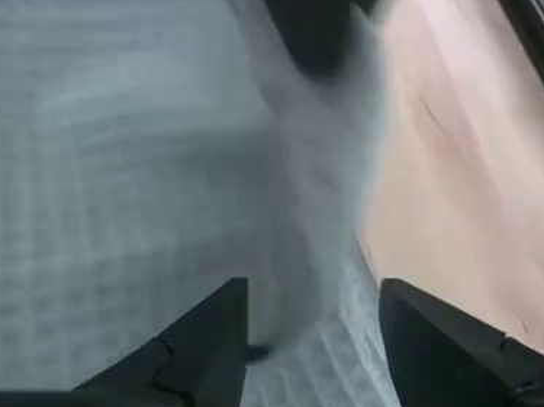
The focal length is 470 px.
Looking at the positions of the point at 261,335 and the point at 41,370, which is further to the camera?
the point at 261,335

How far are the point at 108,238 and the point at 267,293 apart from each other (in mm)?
52

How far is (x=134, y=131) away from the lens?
164 millimetres

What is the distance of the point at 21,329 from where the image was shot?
11.8 cm

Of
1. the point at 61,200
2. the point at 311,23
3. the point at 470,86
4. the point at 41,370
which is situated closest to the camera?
the point at 311,23

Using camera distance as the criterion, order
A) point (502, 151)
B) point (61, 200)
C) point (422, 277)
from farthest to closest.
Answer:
point (502, 151) > point (422, 277) > point (61, 200)

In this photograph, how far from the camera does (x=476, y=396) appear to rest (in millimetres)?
66

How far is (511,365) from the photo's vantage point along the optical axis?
6.5 centimetres

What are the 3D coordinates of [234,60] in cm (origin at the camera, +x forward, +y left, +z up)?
(20.4, 1.6, 6.2)

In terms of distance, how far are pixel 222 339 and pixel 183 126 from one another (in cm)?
11.5

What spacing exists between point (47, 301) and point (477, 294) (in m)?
0.16

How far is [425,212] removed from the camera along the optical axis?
0.676 ft

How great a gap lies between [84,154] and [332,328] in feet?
0.32

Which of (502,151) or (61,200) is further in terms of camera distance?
(502,151)

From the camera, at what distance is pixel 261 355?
139mm

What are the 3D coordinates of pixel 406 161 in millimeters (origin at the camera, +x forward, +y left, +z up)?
(219, -63, 19)

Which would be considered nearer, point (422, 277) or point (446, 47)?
point (422, 277)

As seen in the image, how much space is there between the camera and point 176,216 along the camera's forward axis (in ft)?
0.50

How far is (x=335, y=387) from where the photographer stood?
0.466 feet

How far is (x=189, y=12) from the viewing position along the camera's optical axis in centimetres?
20.8

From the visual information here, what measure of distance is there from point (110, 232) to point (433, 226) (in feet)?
0.44

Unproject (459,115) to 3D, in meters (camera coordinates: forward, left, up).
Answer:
(0.261, -0.104, 0.049)

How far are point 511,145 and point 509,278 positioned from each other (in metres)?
0.10
